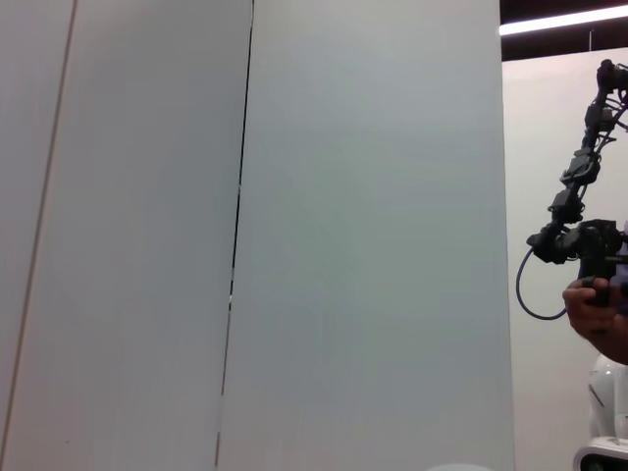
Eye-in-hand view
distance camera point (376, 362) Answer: 82.5 centimeters
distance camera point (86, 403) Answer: 57.8 centimeters
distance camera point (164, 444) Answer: 70.9 centimeters
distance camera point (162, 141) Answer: 71.5 centimeters
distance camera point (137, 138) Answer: 66.7 centimeters
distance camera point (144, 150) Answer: 68.0 centimeters
